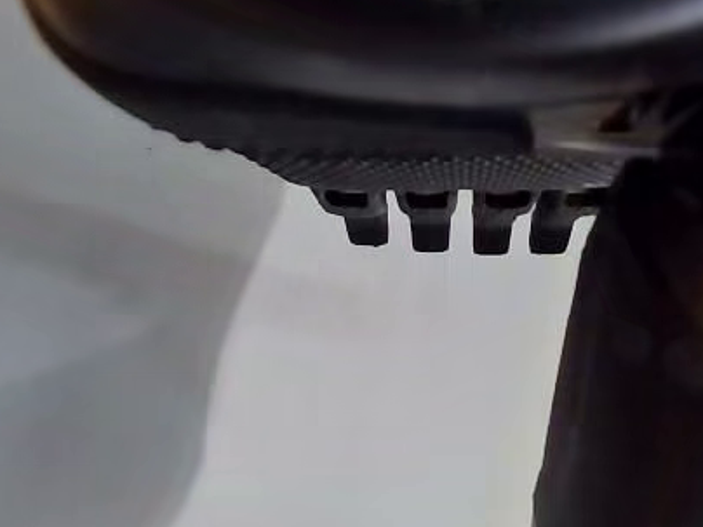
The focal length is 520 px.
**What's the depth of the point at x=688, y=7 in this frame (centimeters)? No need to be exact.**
4

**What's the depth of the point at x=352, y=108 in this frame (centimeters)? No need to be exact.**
6

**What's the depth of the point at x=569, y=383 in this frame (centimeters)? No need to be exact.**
6

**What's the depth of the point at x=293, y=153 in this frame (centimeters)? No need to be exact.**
7

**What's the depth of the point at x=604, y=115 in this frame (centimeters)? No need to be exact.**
5

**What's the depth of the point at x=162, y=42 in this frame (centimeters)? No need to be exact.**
6

